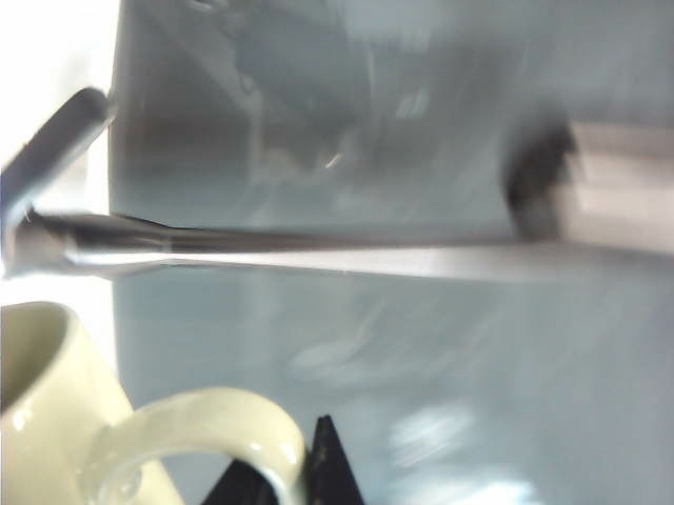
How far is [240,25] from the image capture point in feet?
1.134

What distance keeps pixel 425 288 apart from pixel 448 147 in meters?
0.103

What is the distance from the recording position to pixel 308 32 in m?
0.341

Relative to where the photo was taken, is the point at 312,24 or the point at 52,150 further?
the point at 312,24

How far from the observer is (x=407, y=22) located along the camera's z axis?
0.335 meters

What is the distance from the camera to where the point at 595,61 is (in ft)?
1.071

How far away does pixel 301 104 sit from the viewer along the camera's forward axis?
34.6cm

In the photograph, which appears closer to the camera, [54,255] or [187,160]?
[54,255]

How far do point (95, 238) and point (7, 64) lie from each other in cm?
15.4

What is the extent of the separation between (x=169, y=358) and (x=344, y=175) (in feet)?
0.632

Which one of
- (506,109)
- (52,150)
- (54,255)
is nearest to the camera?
(52,150)

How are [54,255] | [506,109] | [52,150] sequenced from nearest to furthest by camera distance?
[52,150]
[54,255]
[506,109]

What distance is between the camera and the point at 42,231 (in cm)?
26.3

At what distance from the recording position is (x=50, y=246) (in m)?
0.270

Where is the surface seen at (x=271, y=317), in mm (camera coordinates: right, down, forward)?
(-54, 50, 360)

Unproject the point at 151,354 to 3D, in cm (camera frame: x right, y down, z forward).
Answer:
(-14.6, 7.9, 36.7)

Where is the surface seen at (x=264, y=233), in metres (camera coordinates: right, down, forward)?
(-0.046, -0.011, 0.283)

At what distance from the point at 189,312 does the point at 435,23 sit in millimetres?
275

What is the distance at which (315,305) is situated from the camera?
35.7 cm

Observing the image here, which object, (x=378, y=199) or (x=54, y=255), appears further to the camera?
(x=378, y=199)

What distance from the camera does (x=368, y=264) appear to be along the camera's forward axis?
278 mm

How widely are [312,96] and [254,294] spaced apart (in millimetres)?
151

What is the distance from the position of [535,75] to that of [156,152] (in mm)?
275
